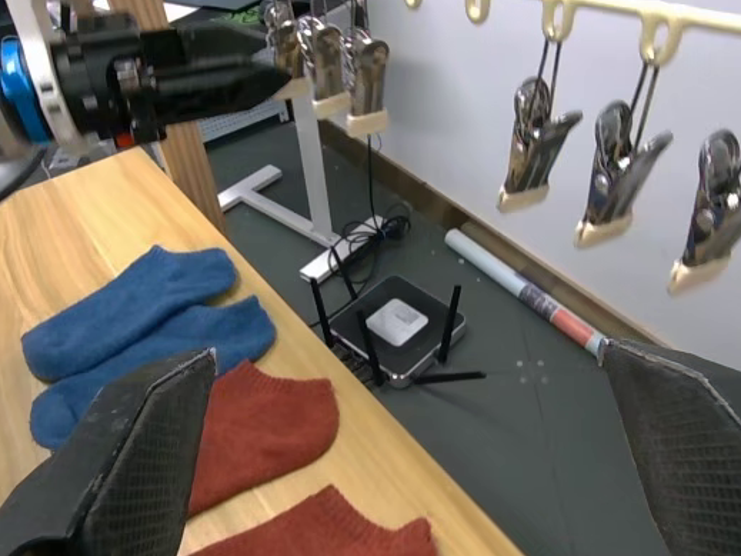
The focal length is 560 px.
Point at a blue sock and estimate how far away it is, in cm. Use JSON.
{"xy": [167, 282], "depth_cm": 47.1}
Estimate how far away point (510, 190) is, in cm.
25.9
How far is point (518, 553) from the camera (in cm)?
31.0
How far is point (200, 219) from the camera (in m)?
0.56
